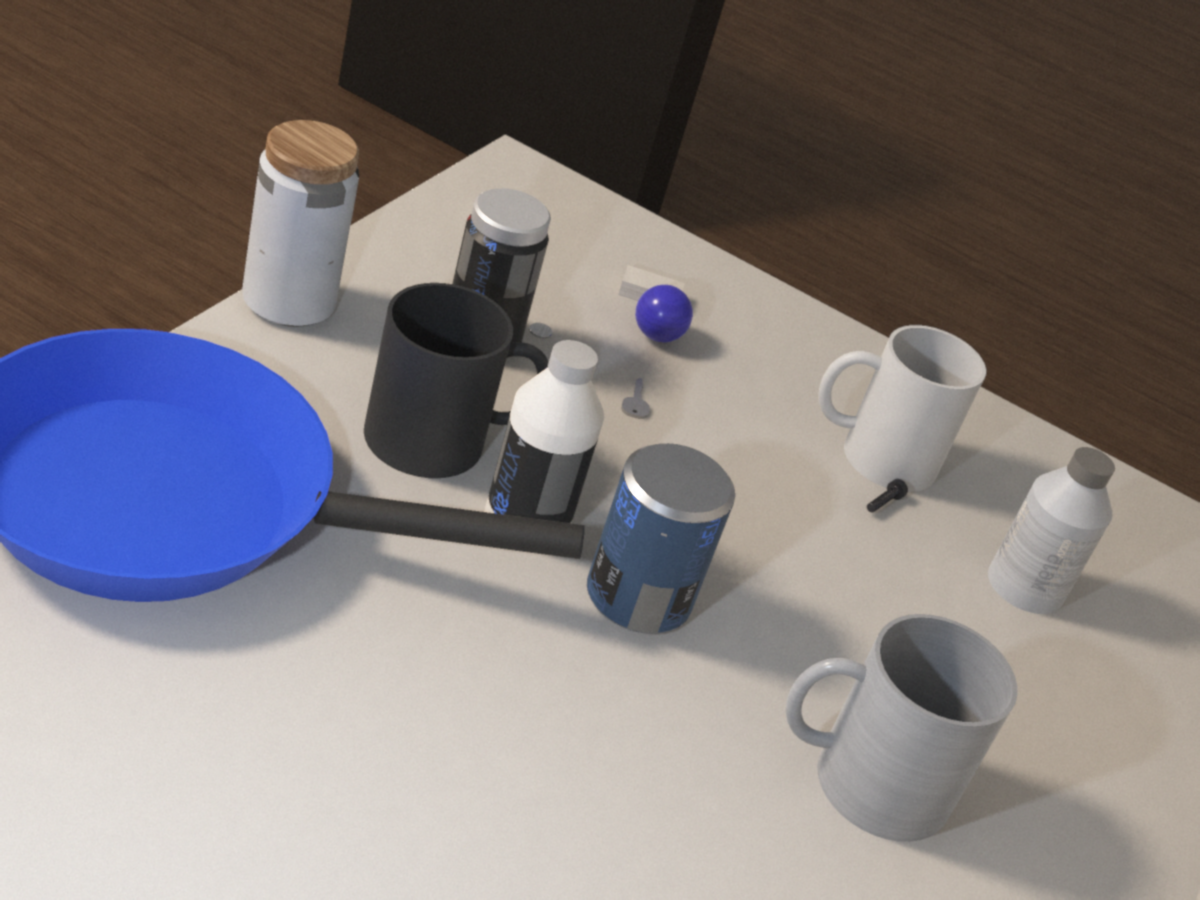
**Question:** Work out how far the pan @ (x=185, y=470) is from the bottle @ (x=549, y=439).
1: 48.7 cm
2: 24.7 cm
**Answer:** 2

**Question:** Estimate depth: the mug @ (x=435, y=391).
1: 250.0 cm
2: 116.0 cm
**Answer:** 2

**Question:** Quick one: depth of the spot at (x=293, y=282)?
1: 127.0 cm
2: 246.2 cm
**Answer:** 1

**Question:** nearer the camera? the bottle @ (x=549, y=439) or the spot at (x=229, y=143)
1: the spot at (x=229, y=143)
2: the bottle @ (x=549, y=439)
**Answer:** 2

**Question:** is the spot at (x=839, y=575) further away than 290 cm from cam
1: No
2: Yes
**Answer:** 1

